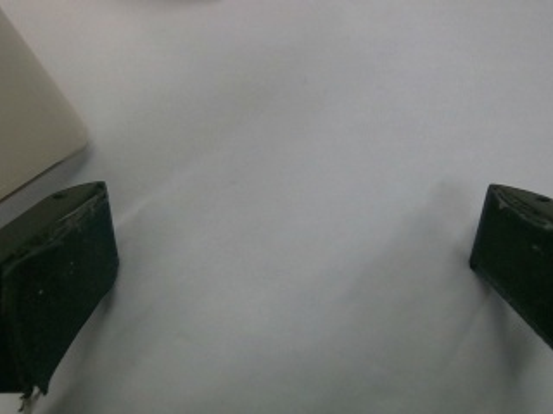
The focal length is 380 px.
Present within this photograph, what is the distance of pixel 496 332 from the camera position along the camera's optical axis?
0.309ft

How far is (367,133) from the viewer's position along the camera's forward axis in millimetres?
116

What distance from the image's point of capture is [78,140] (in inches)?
4.08

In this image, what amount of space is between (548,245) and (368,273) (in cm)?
4.0

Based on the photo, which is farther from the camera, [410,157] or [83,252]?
[410,157]

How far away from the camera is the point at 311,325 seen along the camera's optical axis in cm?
9.3

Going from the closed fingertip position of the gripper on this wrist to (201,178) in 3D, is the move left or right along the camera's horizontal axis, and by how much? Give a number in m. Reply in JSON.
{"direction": "left", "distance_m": 0.029}

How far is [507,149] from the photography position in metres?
0.116

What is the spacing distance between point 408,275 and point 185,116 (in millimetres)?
79

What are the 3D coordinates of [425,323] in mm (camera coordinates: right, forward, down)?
(37, 94, 29)

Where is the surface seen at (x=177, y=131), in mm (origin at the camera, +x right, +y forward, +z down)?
(-30, 112, -23)

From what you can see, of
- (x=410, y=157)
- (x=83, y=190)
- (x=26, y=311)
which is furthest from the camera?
(x=410, y=157)

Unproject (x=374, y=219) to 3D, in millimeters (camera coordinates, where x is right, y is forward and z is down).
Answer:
(27, 104, 4)

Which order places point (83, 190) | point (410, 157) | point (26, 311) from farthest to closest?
point (410, 157) > point (83, 190) > point (26, 311)

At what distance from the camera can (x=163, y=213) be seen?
0.335 feet

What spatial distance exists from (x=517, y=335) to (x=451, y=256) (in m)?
0.024

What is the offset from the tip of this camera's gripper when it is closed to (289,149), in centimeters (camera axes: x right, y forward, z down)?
(-0.4, 0.0, -1.9)

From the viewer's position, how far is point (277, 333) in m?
0.091

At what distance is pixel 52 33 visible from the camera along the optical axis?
125 mm

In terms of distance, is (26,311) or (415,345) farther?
(415,345)

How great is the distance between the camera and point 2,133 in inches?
3.32

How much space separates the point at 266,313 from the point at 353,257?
2.7 centimetres

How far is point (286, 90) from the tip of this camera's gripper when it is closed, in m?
0.041

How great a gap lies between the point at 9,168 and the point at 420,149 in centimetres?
11.3

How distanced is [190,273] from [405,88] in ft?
0.293

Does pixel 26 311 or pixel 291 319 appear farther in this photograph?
pixel 291 319

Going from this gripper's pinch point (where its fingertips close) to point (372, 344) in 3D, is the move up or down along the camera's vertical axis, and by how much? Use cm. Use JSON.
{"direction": "down", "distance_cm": 3.1}
